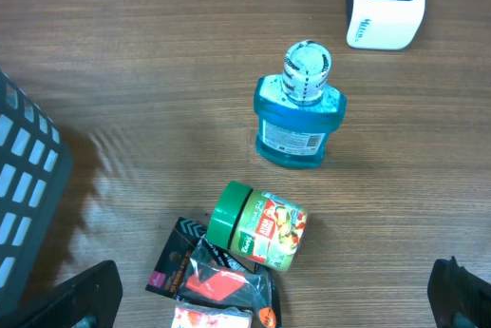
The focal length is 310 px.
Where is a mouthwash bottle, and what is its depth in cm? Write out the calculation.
Position in the image: (299, 105)
Edges: (257, 83), (339, 125)
Size in pixels = sqrt((339 - 257)^2 + (125 - 83)^2) = 92 px
True size ≈ 7.5 cm
Distance = focal length * true size / size in pixels = 310 * 7.5 / 92 = 25.3 cm
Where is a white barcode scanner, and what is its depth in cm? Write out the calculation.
Position in the image: (384, 16)
Edges: (349, 23), (420, 23)
Size in pixels = 420 - 349 = 71 px
True size ≈ 8.9 cm
Distance = focal length * true size / size in pixels = 310 * 8.9 / 71 = 38.9 cm
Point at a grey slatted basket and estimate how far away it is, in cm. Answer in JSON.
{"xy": [21, 153], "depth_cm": 26.0}
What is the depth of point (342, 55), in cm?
42.1
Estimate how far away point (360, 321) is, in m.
0.31
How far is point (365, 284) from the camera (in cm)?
32.5
